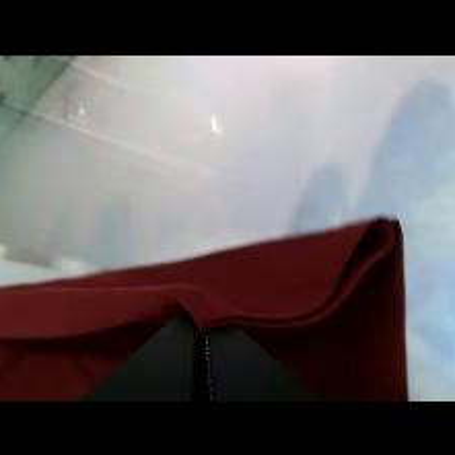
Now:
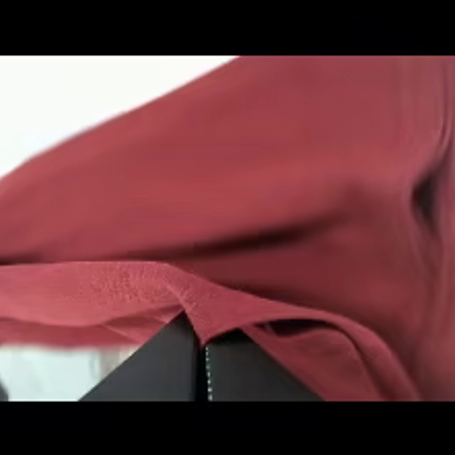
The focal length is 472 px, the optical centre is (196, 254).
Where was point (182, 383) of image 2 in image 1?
on the gripper
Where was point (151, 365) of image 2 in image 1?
on the gripper
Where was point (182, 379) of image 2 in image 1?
on the gripper
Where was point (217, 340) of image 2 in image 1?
on the gripper
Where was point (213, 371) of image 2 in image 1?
on the gripper
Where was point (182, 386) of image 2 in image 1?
on the gripper
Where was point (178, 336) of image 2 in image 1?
on the gripper
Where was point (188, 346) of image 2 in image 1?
on the gripper
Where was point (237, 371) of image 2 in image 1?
on the gripper
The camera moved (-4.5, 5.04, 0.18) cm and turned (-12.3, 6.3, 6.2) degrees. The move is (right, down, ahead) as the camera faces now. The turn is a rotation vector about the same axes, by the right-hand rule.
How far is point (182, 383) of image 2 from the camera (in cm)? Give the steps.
In image 1: it moves with the camera, so can't triangulate
Depth: about 11.0 cm
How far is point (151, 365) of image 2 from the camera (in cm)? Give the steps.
In image 1: it moves with the camera, so can't triangulate
Depth: about 11.5 cm
